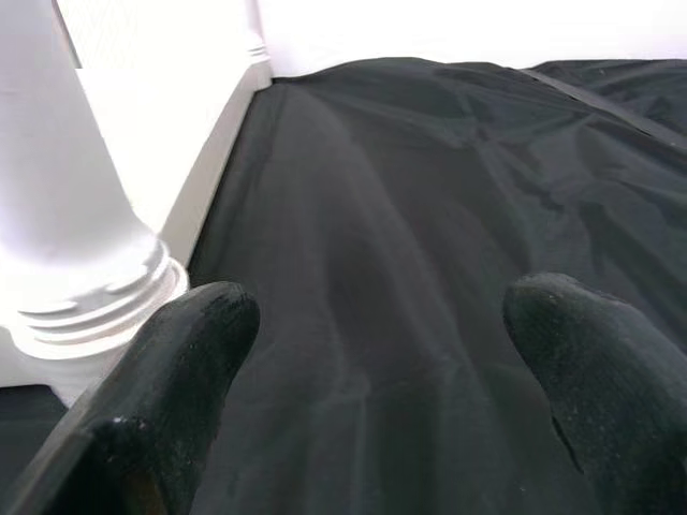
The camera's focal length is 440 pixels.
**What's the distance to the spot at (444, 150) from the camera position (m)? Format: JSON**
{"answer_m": 0.402}

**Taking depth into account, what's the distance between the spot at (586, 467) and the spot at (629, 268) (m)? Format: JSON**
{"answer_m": 0.221}

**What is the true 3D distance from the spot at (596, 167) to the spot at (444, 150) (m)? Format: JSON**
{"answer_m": 0.125}

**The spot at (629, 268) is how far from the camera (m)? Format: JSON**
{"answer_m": 0.254}

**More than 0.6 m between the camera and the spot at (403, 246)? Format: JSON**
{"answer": false}

